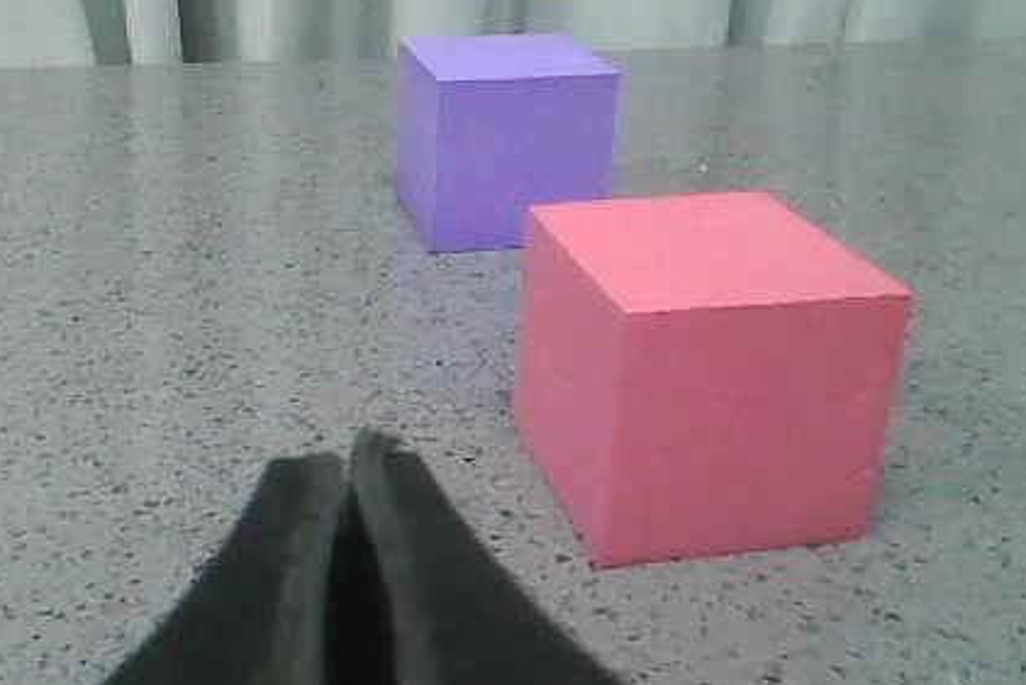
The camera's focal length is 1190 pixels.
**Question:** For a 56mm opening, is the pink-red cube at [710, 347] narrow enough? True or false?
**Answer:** false

